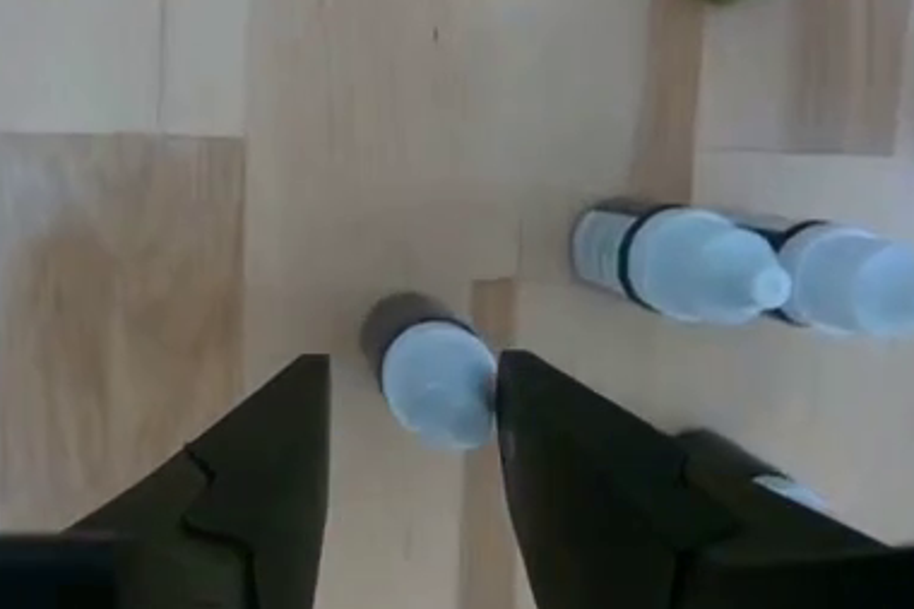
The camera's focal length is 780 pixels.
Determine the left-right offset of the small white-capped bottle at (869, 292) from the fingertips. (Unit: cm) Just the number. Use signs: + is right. 6.8
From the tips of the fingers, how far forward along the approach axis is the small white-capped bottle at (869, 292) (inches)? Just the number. 0.4
